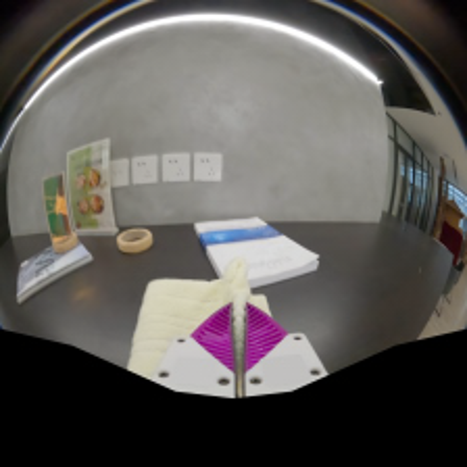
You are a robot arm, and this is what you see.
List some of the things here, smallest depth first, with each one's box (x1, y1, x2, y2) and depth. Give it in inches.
white paper stack: [194, 217, 319, 288], 14.9 in
magazine: [67, 140, 119, 236], 16.4 in
beige tape roll: [117, 229, 152, 254], 17.8 in
white wall socket: [110, 158, 129, 188], 18.9 in
white wall socket: [131, 154, 158, 186], 19.7 in
white wall socket: [163, 152, 190, 181], 20.5 in
white wall socket: [194, 152, 223, 181], 21.2 in

